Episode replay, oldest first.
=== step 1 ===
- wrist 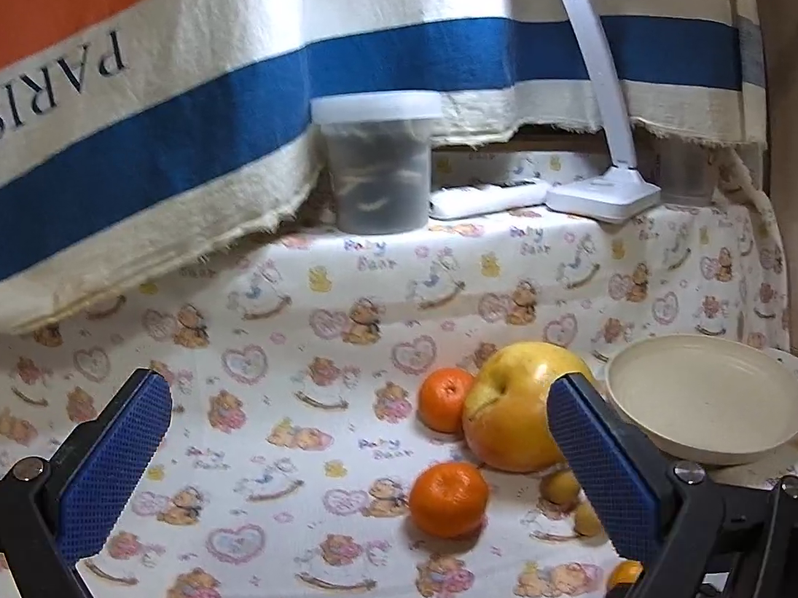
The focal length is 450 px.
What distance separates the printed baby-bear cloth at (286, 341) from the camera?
Around 332 mm
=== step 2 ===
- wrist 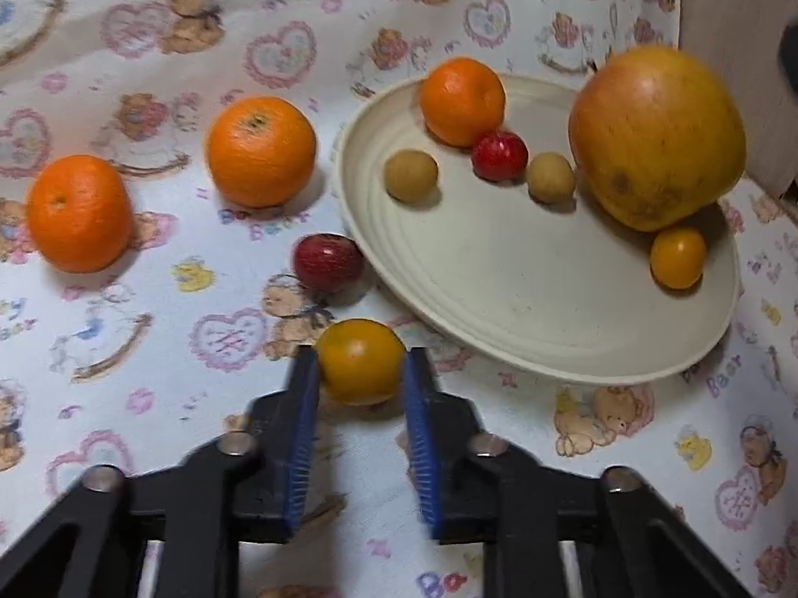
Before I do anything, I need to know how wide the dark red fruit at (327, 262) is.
Around 24 mm
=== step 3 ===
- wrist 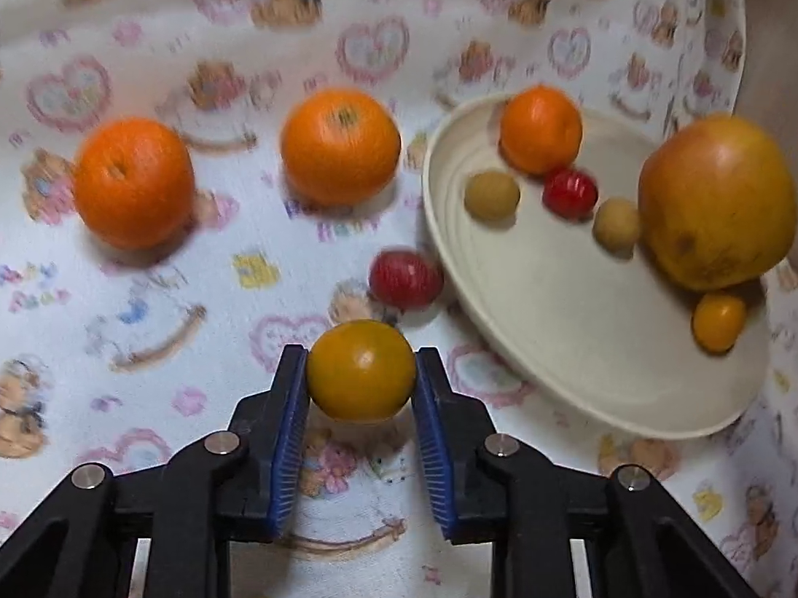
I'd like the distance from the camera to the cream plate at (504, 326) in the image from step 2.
Around 158 mm
